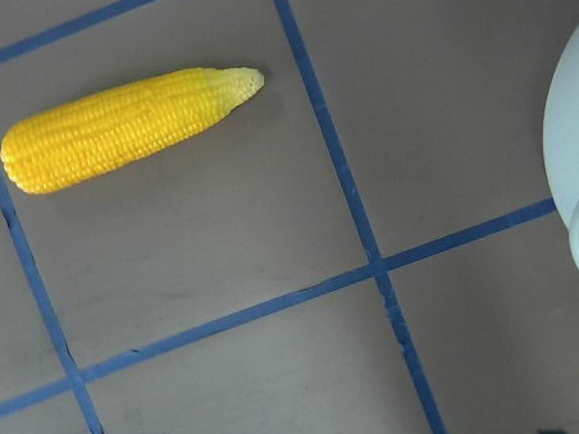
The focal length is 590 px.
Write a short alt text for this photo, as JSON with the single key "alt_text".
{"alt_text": "A yellow ear of corn on a grey surface with blue grid lines, with part of a pale, rounded object at the right edge."}

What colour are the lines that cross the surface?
The lines are blue.

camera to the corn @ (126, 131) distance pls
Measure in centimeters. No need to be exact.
The corn @ (126, 131) sits about 39 cm away.

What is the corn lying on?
The corn is lying on a grey surface marked with a grid of blue lines.

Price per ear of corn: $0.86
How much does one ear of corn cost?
One ear of corn costs $0.86.

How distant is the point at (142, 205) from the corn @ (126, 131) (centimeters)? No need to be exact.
About 7 cm apart.

